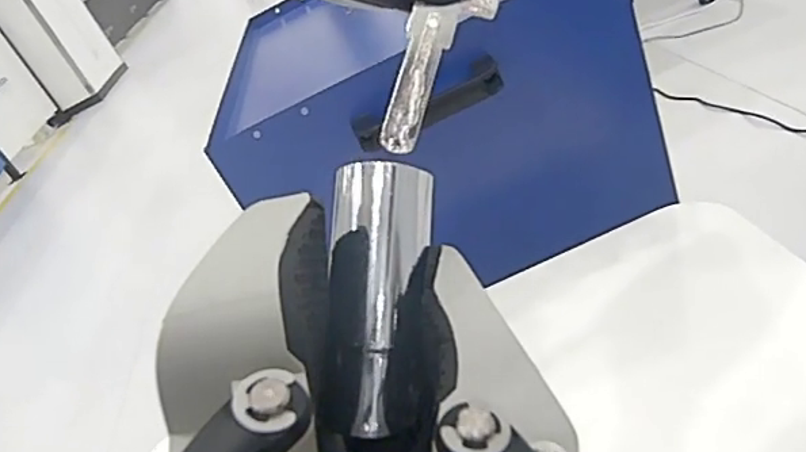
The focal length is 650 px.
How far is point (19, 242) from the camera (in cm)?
374.6
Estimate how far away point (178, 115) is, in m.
4.359
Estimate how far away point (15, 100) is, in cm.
536.8
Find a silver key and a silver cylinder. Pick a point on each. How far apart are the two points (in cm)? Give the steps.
Silver key: pixel (430, 22), depth ≈ 14.6 cm
Silver cylinder: pixel (381, 200), depth ≈ 11.7 cm
Offset in the image plane ≈ 4.5 cm
Depth offset = 14.6 - 11.7 = 2.9 cm
Total distance = √(offset in the image plane² + depth offset²) = √(4.5² + 2.9²) = 5.4 cm
